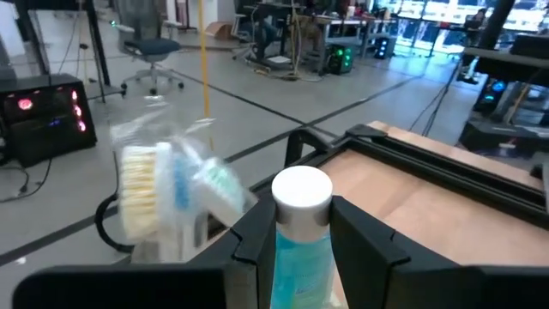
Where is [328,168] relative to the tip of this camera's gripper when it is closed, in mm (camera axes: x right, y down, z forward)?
(71, -2, 321)

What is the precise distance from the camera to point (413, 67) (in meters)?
5.035

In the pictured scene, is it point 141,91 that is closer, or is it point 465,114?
point 141,91

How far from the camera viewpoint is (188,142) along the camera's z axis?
0.332 feet

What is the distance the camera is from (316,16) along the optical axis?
13.489ft

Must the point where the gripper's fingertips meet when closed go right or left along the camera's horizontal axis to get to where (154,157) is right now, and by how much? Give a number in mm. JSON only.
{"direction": "left", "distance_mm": 53}

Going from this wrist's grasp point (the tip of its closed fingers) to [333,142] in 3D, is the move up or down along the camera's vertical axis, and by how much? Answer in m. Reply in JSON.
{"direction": "up", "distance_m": 0.043}

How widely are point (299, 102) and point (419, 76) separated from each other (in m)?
2.847

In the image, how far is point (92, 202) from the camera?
1509 mm

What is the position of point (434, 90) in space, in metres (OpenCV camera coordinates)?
(2.407, -1.019, 4.211)

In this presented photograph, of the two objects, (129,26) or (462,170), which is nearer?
(462,170)

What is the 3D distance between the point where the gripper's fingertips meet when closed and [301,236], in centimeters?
1.2

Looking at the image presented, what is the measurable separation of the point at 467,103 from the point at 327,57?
211.8 cm

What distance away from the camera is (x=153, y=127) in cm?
10.2

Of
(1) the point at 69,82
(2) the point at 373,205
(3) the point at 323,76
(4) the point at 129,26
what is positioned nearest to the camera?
(2) the point at 373,205

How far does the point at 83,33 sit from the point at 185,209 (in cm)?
322.0

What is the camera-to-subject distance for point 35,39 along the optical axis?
2.225 metres

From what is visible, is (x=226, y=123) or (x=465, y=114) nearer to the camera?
(x=226, y=123)

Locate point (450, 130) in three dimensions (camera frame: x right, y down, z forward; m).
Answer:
(1.835, -0.287, 2.908)

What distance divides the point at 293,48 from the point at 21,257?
400.3 cm

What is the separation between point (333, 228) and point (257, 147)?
7.078 ft

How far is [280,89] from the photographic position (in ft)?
11.831

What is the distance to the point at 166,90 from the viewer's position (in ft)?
10.520

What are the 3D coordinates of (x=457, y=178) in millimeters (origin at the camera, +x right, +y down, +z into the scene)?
(265, 30, 404)

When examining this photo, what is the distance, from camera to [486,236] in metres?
0.328

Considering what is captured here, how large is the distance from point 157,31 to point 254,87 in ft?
4.184

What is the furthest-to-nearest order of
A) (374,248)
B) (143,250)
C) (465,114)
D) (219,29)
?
(219,29), (465,114), (143,250), (374,248)
